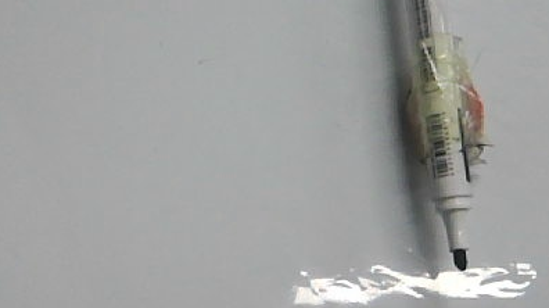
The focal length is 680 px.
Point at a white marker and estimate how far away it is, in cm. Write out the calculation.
Location: (436, 88)
Endpoints: (412, 93), (463, 89)
Span in pixels = √((463 - 412)² + (93 - 89)²) = 51 px
Real span ≈ 1.9 cm
Distance from the camera = focal length · real span / span in pixels = 680 · 1.9 / 51 = 25.3 cm
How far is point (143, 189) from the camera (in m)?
0.27
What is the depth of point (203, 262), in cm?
26.5
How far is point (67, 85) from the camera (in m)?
0.28
